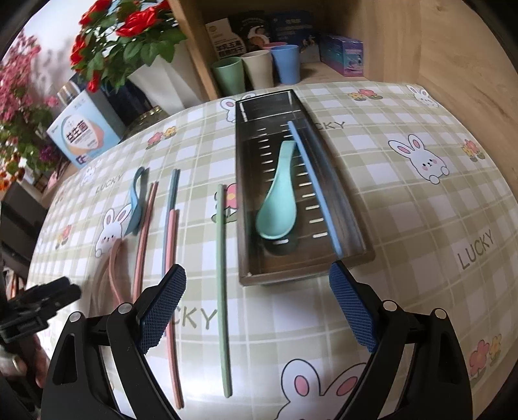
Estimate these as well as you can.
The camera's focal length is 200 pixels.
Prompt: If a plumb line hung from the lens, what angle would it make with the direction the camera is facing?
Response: 36 deg

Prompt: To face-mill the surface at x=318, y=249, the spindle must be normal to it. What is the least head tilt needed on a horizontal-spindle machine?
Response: 88 deg

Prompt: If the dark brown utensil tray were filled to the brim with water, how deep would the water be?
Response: 4.0 cm

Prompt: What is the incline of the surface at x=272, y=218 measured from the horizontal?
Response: 8 deg

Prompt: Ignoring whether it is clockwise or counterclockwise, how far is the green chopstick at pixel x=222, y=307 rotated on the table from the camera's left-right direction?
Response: 85 deg

